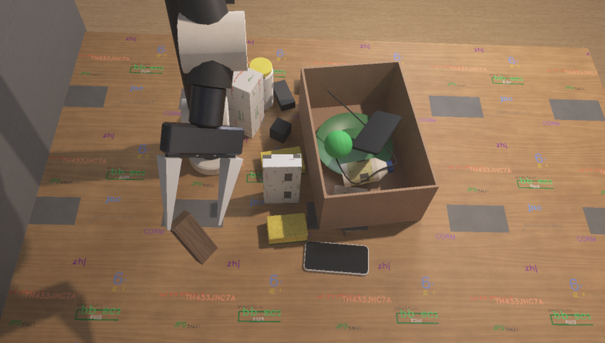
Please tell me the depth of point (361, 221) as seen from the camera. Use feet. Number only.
4.2

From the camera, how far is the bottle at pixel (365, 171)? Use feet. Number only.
4.2

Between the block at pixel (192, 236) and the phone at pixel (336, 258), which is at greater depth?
phone

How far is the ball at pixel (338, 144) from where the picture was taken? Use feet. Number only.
3.9

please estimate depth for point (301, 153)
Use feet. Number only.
4.5

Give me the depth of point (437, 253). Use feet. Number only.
4.2

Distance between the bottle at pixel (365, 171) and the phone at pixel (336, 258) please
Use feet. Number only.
0.7

